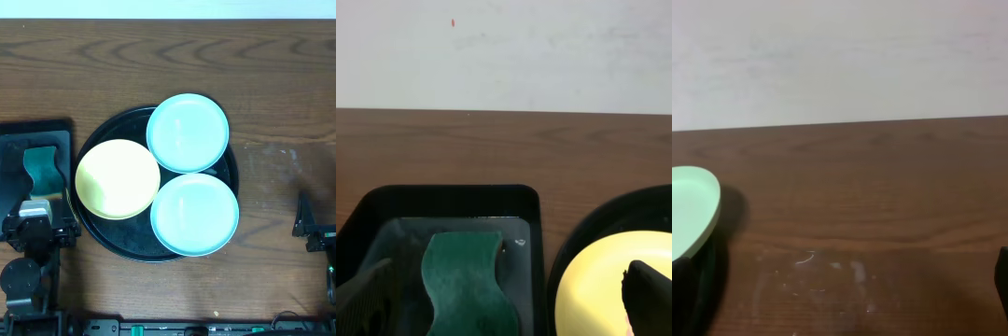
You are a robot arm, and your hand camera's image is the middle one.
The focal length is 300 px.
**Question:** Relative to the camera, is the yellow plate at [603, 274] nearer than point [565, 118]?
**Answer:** yes

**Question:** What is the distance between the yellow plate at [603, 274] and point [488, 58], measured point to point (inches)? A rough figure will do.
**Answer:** Approximately 17 in.

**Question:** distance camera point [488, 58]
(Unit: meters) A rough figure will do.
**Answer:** About 0.56 m from the camera.

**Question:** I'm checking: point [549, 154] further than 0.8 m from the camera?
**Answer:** no

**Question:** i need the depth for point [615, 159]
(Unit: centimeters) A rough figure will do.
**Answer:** Estimated at 44 cm.

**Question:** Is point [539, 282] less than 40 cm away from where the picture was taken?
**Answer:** yes

